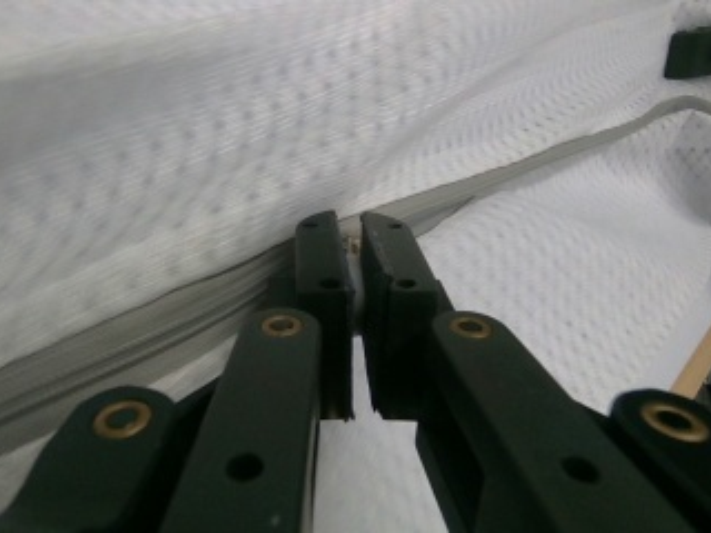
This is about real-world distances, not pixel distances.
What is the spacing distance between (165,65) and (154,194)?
0.122ft

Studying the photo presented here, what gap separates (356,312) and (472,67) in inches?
4.38

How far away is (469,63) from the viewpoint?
0.543 feet

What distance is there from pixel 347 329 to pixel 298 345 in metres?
0.016

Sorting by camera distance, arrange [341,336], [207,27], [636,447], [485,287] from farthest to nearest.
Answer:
[485,287], [207,27], [341,336], [636,447]

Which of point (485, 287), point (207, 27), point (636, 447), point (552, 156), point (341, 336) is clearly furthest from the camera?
point (552, 156)

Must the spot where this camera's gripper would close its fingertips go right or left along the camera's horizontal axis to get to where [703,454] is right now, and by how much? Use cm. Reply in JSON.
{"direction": "right", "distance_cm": 3.9}

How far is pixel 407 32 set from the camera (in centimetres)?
14.5

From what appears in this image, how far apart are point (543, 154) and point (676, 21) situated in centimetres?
13.8

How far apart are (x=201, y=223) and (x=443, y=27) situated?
0.105 meters

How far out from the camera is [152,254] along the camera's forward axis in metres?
0.090

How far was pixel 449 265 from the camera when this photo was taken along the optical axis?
0.493ft

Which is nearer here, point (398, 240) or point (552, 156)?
point (398, 240)

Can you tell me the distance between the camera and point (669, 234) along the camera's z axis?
24.5 cm

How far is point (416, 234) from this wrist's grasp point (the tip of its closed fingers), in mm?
41

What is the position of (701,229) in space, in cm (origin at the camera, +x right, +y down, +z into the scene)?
(17.5, -1.9, 25.8)

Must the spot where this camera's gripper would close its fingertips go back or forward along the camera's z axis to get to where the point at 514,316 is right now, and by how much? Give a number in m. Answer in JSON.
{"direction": "forward", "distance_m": 0.056}

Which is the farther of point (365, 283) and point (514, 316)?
point (514, 316)

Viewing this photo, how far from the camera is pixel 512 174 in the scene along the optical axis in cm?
18.7

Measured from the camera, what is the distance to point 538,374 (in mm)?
66

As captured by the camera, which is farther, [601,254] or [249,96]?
[601,254]

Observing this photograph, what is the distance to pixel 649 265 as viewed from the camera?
9.01 inches

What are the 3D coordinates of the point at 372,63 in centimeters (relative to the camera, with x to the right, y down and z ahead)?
(0.5, -5.8, 13.9)

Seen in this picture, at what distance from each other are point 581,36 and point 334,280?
191 mm

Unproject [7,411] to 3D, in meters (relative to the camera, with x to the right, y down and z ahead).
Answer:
(-0.057, 0.024, 0.075)

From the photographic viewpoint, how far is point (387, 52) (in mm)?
142

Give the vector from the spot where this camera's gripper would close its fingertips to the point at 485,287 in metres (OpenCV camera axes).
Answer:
(0.041, 0.005, 0.049)
